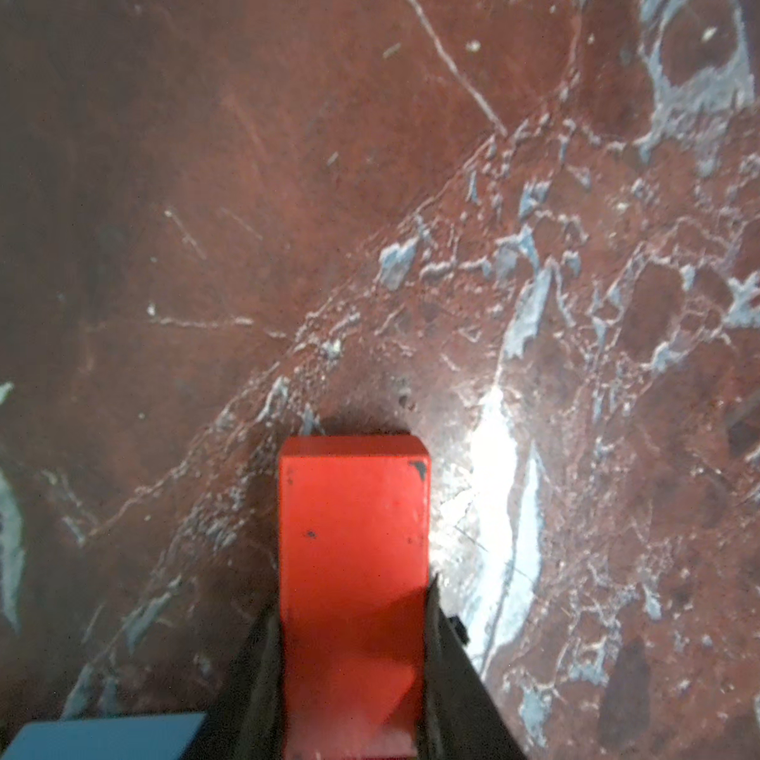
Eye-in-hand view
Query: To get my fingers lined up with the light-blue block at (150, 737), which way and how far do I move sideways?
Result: left by 4.3 cm
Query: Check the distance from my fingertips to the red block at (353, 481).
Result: ~3.6 cm
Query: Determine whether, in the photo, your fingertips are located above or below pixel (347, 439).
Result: below
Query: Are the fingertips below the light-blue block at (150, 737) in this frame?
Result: no
